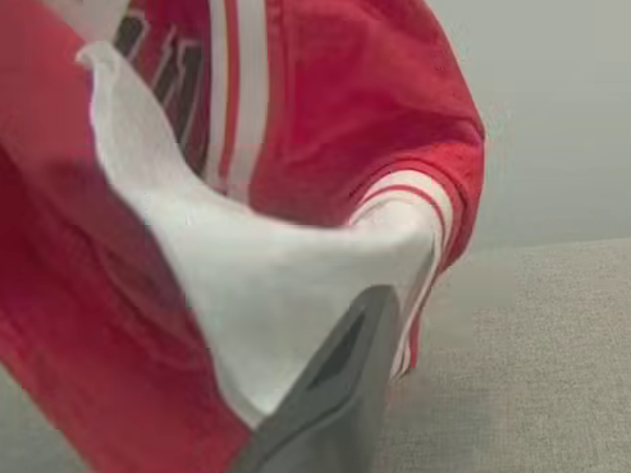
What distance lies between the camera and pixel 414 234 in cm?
17.4

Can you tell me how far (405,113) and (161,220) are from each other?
82mm

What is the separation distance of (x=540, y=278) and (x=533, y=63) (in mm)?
383

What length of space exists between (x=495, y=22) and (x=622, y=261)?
0.382 metres

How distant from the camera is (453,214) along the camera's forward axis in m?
0.194

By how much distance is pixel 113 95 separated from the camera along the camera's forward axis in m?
0.170

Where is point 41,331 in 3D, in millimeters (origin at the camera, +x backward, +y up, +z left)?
(-199, -26, 71)

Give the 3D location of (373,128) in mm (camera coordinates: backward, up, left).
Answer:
(-202, 34, -18)

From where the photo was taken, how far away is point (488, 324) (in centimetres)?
33.5

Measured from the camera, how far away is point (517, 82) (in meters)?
0.687

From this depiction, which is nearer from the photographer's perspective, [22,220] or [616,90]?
[22,220]

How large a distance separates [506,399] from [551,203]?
51.7 cm

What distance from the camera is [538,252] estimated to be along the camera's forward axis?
418 mm

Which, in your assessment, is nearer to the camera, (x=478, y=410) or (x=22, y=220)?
(x=22, y=220)

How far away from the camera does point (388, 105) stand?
19.9 cm

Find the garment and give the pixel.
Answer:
(14,221)

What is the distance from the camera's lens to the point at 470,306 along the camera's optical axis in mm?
360

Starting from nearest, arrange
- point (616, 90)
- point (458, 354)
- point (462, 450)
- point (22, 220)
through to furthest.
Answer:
point (22, 220) < point (462, 450) < point (458, 354) < point (616, 90)
